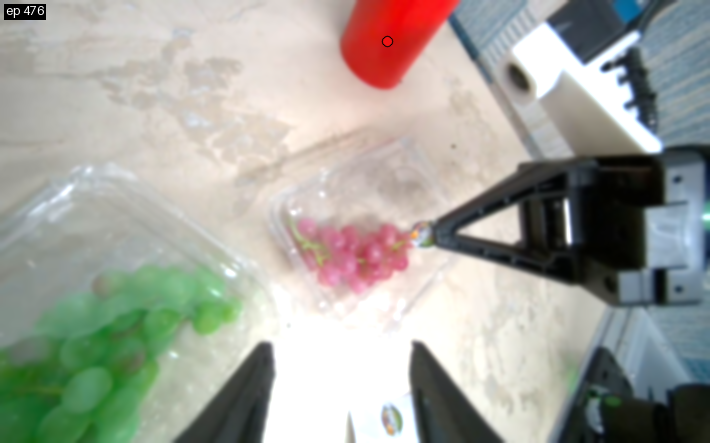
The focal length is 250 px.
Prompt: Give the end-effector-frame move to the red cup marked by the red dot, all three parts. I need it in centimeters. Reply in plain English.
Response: 5.6 centimetres right, 12.8 centimetres up and 30.3 centimetres forward to reach the red cup marked by the red dot.

